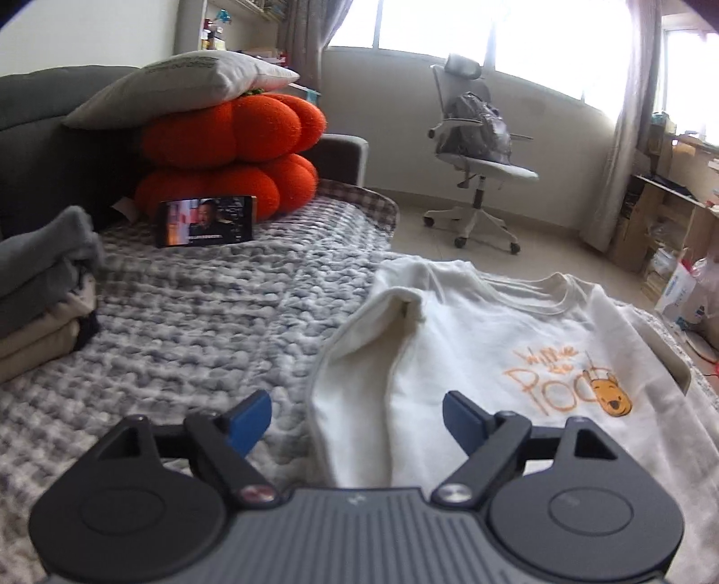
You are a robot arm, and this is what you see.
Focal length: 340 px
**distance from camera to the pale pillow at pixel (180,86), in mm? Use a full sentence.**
Relative to the camera, the pale pillow at pixel (180,86) sits at a depth of 375 mm.

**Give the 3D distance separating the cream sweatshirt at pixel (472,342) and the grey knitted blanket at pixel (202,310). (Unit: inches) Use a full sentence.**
The Euclidean distance from the cream sweatshirt at pixel (472,342) to the grey knitted blanket at pixel (202,310) measures 10.6 in.

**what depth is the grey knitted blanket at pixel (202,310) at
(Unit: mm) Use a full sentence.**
The distance between the lens and the grey knitted blanket at pixel (202,310) is 328 mm.

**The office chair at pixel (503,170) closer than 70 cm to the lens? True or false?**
false

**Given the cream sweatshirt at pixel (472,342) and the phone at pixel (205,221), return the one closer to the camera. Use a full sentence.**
In this photo, of the cream sweatshirt at pixel (472,342) and the phone at pixel (205,221), the one closer to the camera is the cream sweatshirt.

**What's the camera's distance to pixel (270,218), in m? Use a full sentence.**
The distance from the camera to pixel (270,218) is 0.579 m.

